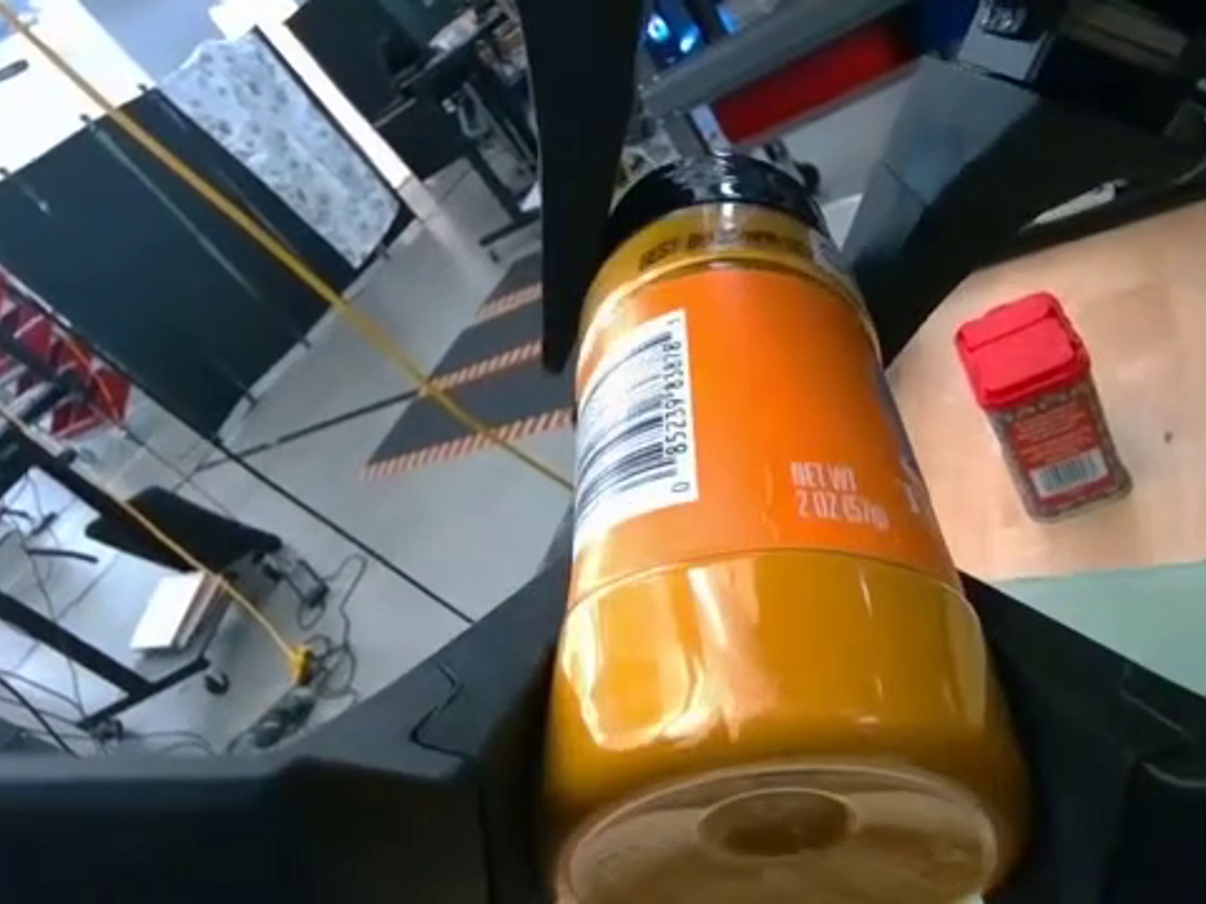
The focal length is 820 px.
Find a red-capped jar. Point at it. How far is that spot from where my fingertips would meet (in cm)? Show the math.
Where the fingertips would meet: pixel (760, 602), depth ~ 11.0 cm
Red-capped jar: pixel (1038, 400), depth ~ 34.2 cm
Forward = object depth - fingertip depth = 34.2 - 11.0 = 23.2 cm
Right of the fingertips ~ 13.9 cm
Down from the fingertips ~ -4.4 cm
Distance = sqrt(forward**2 + right**2 + down**2) = sqrt(23.2**2 + 13.9**2 + (-4.4)**2) = 27.4 cm
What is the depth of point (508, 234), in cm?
447.7
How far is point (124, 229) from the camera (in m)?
4.219
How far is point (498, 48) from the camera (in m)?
3.813
